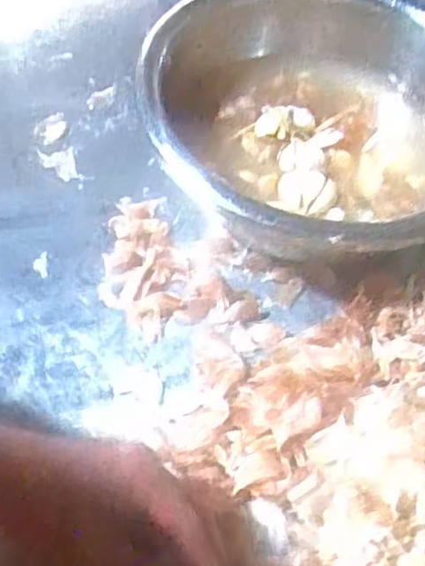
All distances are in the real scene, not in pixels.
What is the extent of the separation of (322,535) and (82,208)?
0.33 meters

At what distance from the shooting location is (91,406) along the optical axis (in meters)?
0.47

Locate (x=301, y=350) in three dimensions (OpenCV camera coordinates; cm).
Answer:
(6.3, 4.8, 46.5)

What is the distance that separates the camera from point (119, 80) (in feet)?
2.10

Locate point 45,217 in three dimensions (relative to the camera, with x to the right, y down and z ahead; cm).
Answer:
(-14.3, -5.5, 56.1)

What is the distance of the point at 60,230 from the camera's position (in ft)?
1.81

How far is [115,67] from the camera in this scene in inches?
25.30

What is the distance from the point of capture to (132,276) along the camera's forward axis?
0.52m

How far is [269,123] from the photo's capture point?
0.56 meters

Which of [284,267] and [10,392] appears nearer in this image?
[10,392]

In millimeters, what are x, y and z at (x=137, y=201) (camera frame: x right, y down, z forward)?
(-65, -71, 571)

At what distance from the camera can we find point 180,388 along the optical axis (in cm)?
47.6

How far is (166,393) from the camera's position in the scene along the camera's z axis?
47.6 centimetres

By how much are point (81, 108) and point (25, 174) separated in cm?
8.8

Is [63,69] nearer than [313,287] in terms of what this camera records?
No

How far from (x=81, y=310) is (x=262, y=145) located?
0.21 meters

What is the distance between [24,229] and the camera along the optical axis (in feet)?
1.81

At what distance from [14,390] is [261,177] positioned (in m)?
0.26

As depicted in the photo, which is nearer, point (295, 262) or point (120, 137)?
point (295, 262)

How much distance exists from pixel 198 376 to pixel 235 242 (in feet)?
0.41

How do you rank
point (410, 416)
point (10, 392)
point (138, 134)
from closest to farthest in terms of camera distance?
point (410, 416), point (10, 392), point (138, 134)

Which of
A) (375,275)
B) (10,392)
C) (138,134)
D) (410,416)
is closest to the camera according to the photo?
(410,416)

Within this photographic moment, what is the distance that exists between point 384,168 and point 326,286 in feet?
0.38
